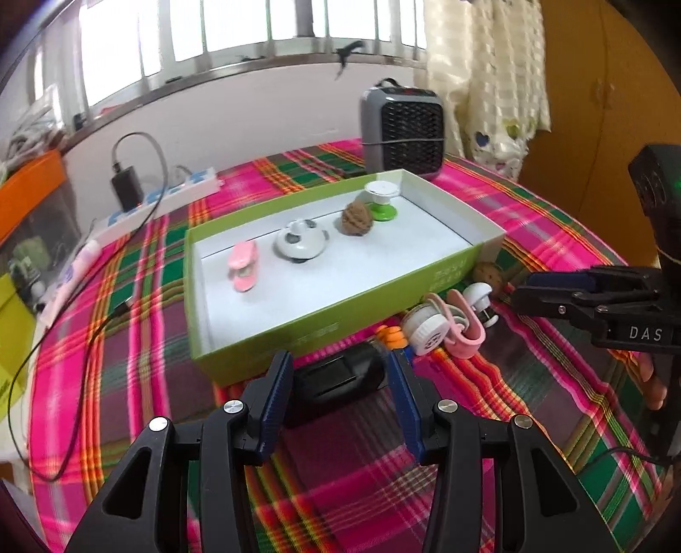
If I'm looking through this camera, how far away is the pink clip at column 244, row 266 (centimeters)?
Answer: About 17.9 cm
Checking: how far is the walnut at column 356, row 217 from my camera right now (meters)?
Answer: About 0.220 m
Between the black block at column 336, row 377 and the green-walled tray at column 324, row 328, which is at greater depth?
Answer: The green-walled tray
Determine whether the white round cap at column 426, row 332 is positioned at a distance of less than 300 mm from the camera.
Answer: Yes
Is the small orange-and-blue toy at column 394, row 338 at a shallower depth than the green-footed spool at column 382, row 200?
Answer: Yes
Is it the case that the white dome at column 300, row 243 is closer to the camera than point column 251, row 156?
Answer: Yes
